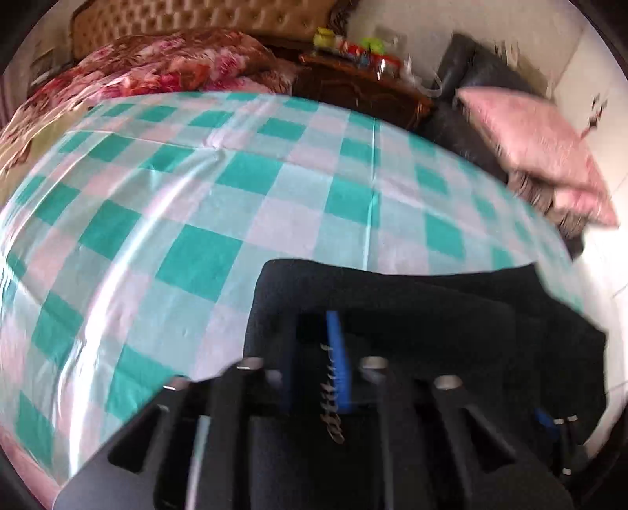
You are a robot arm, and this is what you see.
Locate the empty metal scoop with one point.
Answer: can't see any empty metal scoop
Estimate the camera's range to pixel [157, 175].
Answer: approximately 21.4cm
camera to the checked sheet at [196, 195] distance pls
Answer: approximately 20.7cm
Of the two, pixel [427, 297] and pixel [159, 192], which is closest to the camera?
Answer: pixel [427, 297]
